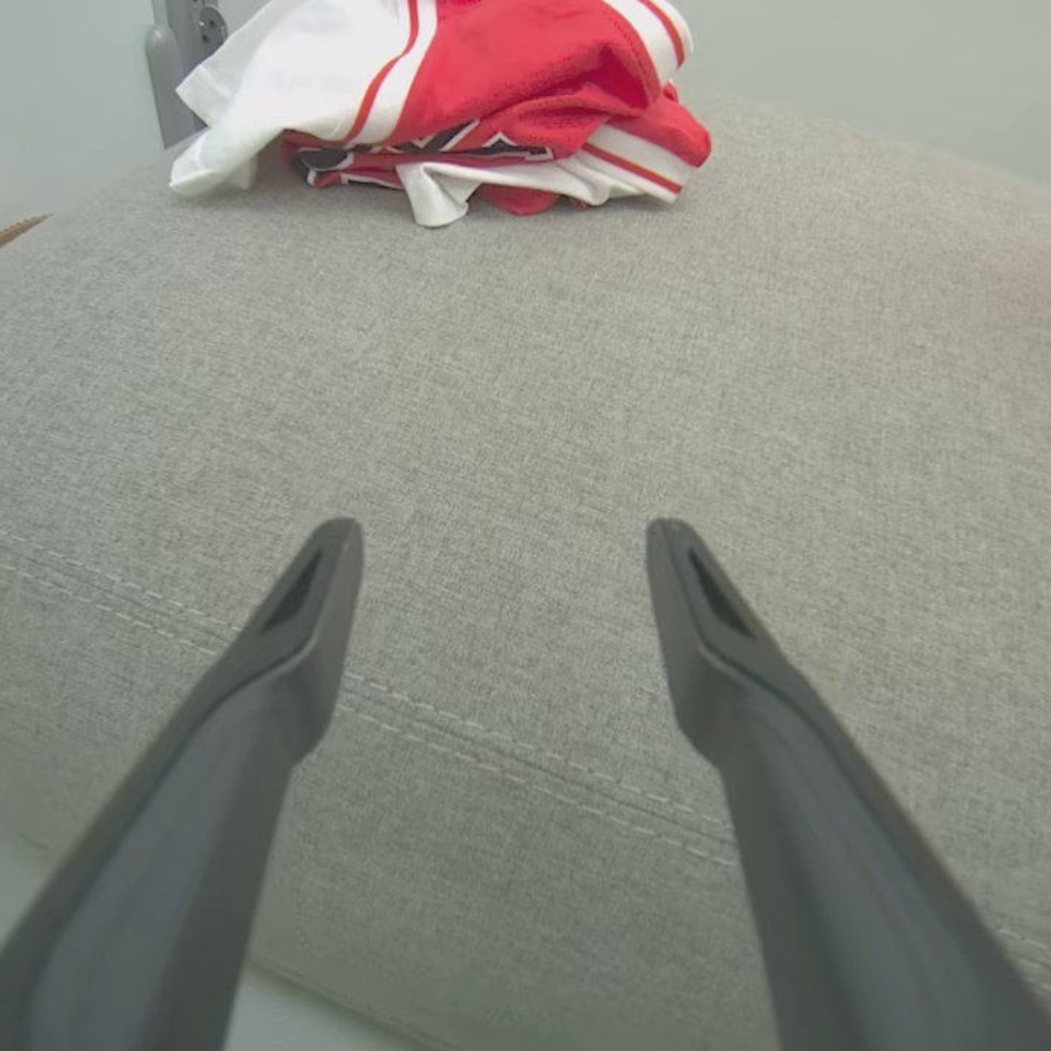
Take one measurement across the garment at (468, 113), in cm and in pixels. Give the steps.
Actual size ≈ 20.7 cm
Endpoints: (197, 113), (688, 113)
Size in pixels = 688 - 197 = 491 px
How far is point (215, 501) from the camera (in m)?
0.199
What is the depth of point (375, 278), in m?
0.254
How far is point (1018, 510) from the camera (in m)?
0.212
